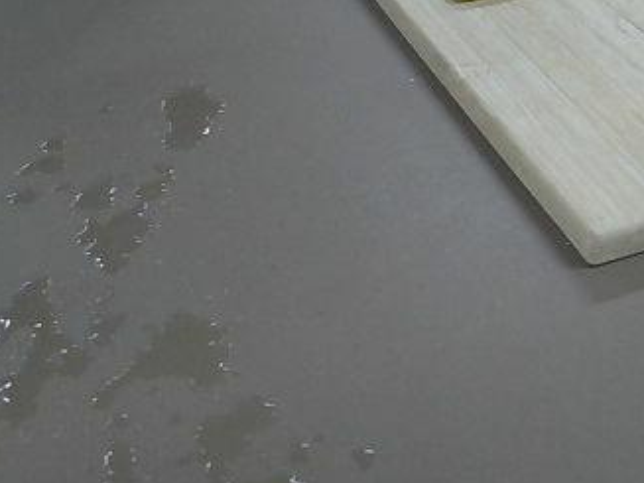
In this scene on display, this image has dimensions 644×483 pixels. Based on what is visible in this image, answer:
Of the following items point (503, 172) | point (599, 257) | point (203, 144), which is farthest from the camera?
point (203, 144)

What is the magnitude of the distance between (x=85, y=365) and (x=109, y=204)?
0.344ft

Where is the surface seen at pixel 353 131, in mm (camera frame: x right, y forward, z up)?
(17, 471, 57)

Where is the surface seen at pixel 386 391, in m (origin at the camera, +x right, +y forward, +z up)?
(0.024, 0.337, -0.056)

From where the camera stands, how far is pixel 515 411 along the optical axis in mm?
323

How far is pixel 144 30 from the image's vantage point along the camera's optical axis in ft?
1.90

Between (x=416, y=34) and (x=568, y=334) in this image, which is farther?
(x=416, y=34)

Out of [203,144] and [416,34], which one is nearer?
[203,144]

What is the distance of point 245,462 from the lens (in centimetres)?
32.0

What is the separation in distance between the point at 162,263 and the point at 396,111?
154mm

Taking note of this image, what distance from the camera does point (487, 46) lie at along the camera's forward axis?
0.49 m

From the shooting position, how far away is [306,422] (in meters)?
0.33

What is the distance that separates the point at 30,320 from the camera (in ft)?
1.27

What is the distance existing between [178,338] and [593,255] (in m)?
0.17

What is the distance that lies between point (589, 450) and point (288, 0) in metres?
0.38

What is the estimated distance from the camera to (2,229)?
0.44 meters

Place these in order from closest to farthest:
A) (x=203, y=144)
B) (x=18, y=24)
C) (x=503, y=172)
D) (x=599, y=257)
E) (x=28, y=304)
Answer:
(x=599, y=257) < (x=28, y=304) < (x=503, y=172) < (x=203, y=144) < (x=18, y=24)

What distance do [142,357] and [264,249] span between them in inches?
2.96

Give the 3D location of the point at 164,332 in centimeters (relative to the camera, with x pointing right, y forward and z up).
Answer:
(-6.3, 37.4, -3.7)

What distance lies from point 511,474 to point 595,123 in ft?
0.63

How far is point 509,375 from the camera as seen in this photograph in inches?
13.22

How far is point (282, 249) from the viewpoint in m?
0.41

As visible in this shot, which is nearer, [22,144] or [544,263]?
[544,263]
